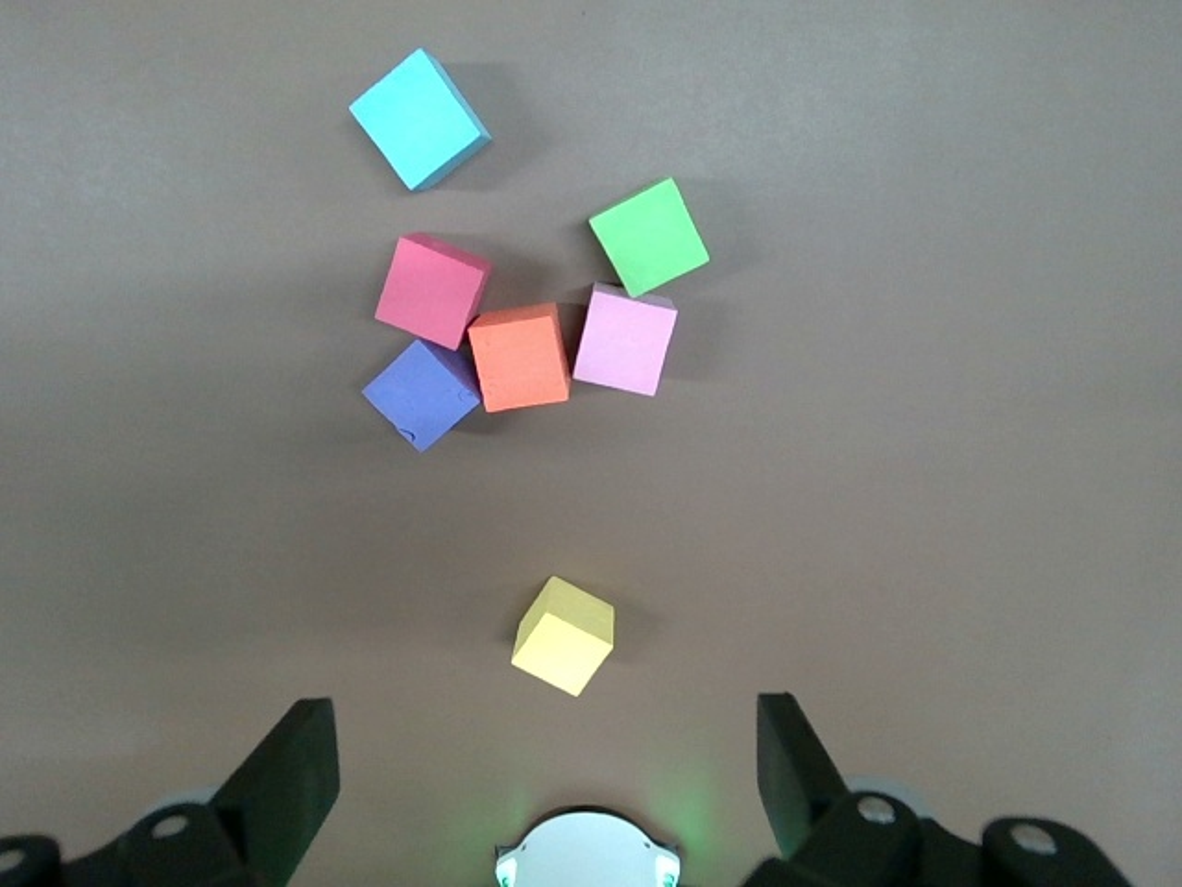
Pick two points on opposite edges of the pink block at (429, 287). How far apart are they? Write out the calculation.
True span: about 6.3 cm
Edges: (388, 272), (477, 306)
Span in pixels = sqrt((477 - 388)^2 + (306 - 272)^2) = 95 px
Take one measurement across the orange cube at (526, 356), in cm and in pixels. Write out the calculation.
True span: about 6.2 cm
Edges: (476, 366), (563, 349)
Span in pixels = sqrt((563 - 476)^2 + (366 - 349)^2) = 89 px
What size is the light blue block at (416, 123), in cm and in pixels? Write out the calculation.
True span: about 6.1 cm
Edges: (381, 150), (458, 92)
Span in pixels = sqrt((458 - 381)^2 + (150 - 92)^2) = 96 px
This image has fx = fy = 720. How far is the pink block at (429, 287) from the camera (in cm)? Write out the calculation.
Depth = focal length * true span / span in pixels = 720 * 6.3 / 95 = 47.7 cm
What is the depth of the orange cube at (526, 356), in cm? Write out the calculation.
Depth = focal length * true span / span in pixels = 720 * 6.2 / 89 = 50.2 cm
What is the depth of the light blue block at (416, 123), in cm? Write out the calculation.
Depth = focal length * true span / span in pixels = 720 * 6.1 / 96 = 45.8 cm
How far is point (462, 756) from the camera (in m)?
0.690
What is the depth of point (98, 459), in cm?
59.2
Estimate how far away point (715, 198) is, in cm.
51.3
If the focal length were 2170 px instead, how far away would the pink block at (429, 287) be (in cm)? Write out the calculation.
Depth = focal length * true span / span in pixels = 2170 * 6.3 / 95 = 143.9 cm
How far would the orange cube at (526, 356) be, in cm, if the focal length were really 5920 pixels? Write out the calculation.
Depth = focal length * true span / span in pixels = 5920 * 6.2 / 89 = 412.4 cm
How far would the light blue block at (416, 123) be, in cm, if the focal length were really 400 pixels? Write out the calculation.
Depth = focal length * true span / span in pixels = 400 * 6.1 / 96 = 25.4 cm
